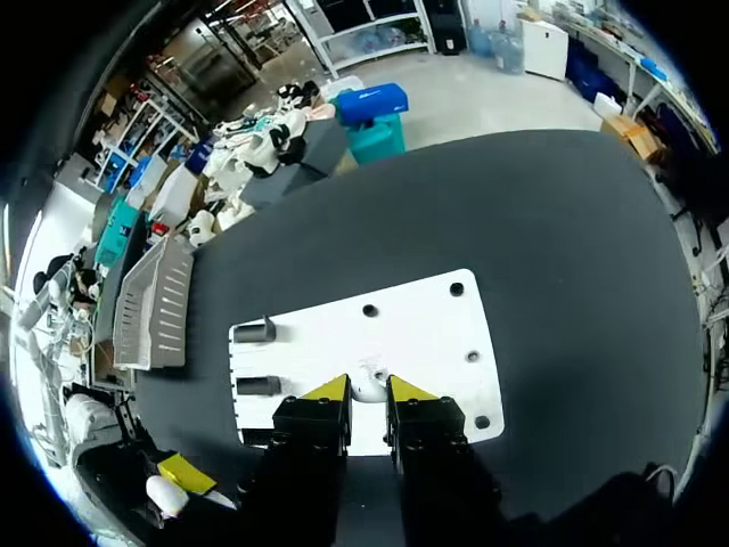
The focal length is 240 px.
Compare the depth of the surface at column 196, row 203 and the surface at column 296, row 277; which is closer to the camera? It looks like the surface at column 296, row 277 is nearer.
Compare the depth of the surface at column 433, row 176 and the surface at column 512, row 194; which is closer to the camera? It looks like the surface at column 512, row 194 is nearer.
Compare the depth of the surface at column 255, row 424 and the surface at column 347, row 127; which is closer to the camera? It looks like the surface at column 255, row 424 is nearer.
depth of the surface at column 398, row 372 I'd say 202 millimetres.
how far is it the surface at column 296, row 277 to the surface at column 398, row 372 Somewhere around 159 millimetres.
